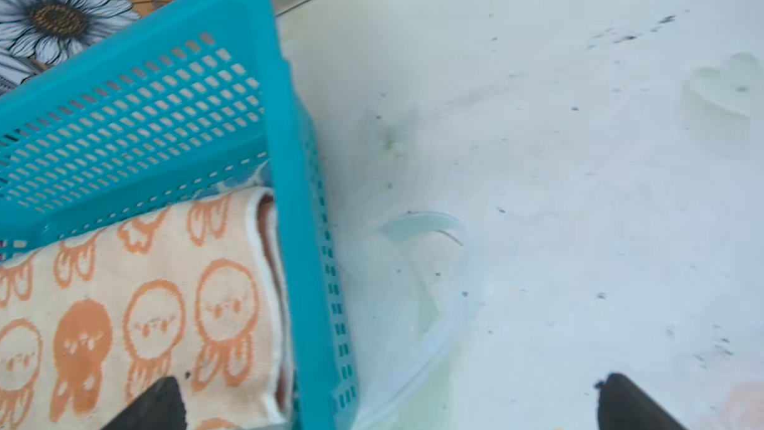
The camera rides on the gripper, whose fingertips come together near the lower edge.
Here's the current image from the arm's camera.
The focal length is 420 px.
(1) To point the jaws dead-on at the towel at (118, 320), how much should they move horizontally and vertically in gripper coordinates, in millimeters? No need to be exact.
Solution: 175 mm to the left, 120 mm down
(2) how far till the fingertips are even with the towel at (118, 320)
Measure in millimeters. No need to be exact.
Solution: around 143 mm
